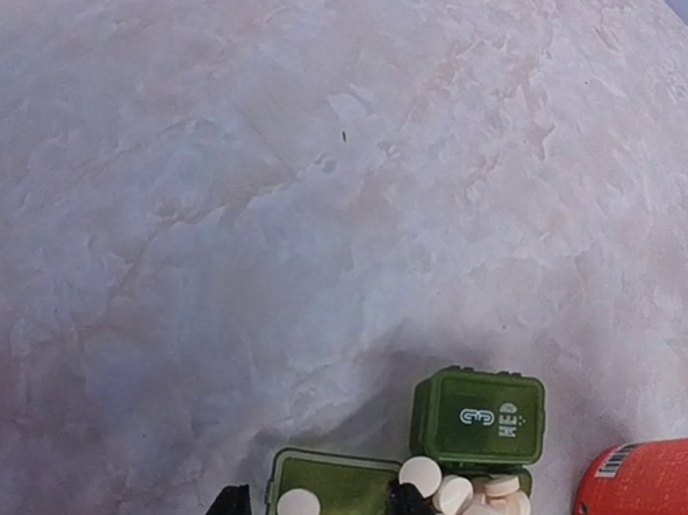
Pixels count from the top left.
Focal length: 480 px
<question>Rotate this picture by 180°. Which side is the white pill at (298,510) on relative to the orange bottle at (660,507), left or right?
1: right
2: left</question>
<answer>1</answer>
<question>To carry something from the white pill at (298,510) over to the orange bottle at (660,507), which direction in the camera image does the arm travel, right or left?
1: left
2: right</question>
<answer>2</answer>
